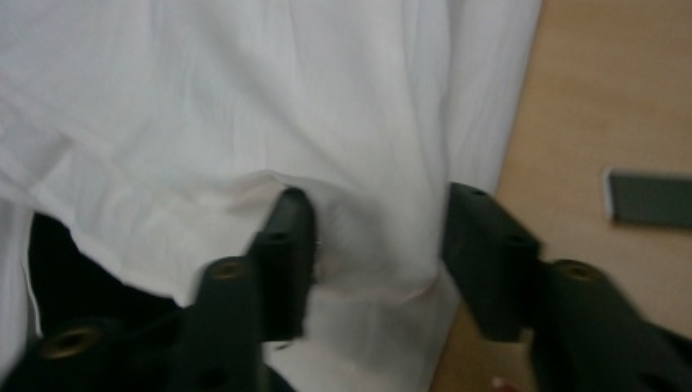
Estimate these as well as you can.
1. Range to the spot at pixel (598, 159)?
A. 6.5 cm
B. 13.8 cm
B. 13.8 cm
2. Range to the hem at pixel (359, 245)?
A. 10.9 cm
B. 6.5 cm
A. 10.9 cm
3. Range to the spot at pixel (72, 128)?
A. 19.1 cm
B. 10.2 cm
A. 19.1 cm
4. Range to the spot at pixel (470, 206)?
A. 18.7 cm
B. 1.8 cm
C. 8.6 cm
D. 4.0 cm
C. 8.6 cm
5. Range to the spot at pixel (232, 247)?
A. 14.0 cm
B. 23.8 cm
A. 14.0 cm
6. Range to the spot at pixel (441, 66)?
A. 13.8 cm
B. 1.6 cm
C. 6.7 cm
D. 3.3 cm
A. 13.8 cm
